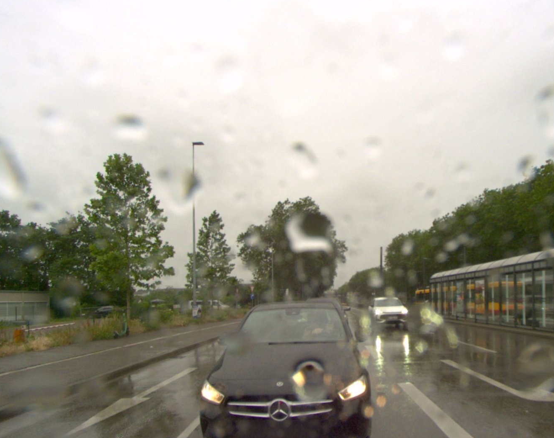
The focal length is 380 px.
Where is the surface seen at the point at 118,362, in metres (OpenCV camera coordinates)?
(-4.28, 3.92, 10.43)

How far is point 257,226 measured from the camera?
61223 mm

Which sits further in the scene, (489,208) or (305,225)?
(305,225)

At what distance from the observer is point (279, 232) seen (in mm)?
57316

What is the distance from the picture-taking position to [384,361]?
927cm

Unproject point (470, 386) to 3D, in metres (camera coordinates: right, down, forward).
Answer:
(3.58, 3.01, 6.25)

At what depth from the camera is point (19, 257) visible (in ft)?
202

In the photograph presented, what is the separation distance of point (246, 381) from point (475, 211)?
2390 inches

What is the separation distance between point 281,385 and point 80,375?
710cm

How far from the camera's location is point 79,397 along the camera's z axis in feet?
23.3

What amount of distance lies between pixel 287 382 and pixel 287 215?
65177 mm

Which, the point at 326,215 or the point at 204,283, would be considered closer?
the point at 204,283

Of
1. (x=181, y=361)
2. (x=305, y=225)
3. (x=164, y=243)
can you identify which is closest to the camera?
(x=181, y=361)

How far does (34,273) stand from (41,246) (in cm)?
451

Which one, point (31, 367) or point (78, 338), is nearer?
point (31, 367)

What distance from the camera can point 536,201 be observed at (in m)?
39.5

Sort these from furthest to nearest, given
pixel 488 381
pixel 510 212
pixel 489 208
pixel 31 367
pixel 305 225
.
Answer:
pixel 305 225 > pixel 489 208 > pixel 510 212 > pixel 31 367 > pixel 488 381

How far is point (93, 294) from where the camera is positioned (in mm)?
59447

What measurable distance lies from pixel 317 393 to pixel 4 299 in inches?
2319

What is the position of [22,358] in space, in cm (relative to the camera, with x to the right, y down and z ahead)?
(-711, 397, 1109)

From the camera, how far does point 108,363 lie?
10.3 meters

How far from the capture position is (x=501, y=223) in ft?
158

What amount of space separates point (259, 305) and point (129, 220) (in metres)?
42.2
